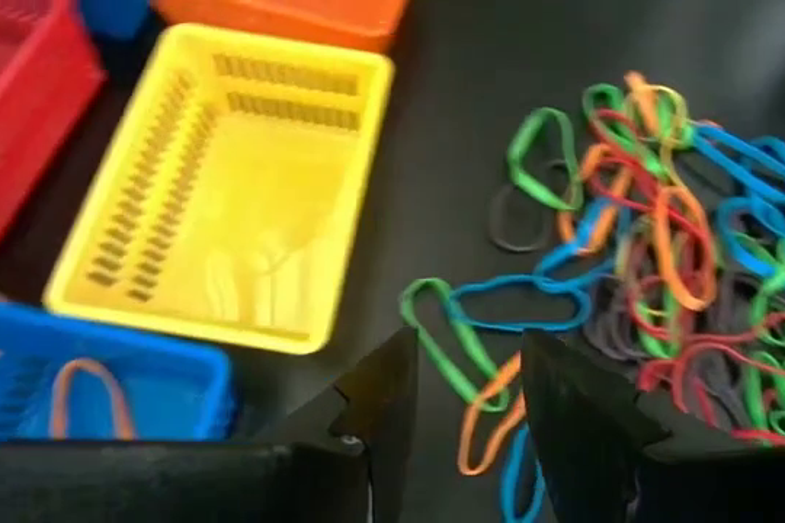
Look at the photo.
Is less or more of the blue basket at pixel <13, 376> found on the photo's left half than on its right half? more
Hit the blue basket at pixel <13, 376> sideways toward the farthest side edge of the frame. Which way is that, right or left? right
